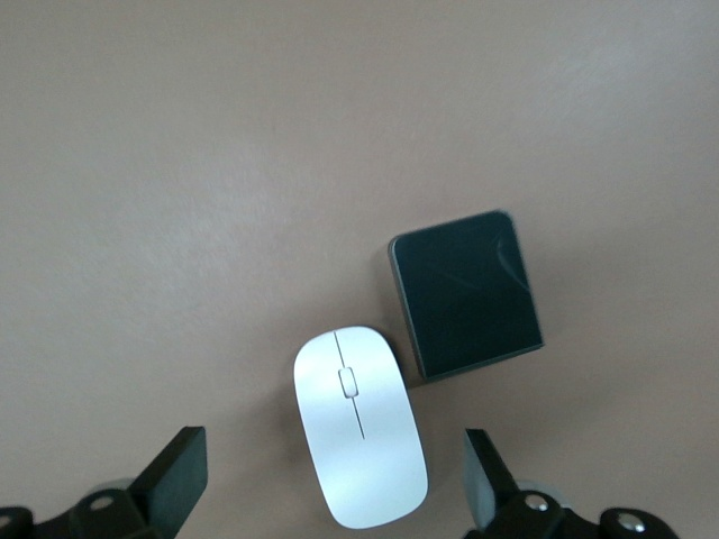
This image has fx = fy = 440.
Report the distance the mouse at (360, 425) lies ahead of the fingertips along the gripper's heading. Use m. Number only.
0.058
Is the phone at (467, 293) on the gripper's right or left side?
right
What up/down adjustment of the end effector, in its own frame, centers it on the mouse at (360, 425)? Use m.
0.020 down
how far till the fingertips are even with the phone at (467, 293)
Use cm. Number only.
8.1
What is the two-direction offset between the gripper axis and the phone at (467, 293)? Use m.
0.068 to the right and 0.045 up
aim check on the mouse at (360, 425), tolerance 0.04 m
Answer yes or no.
yes
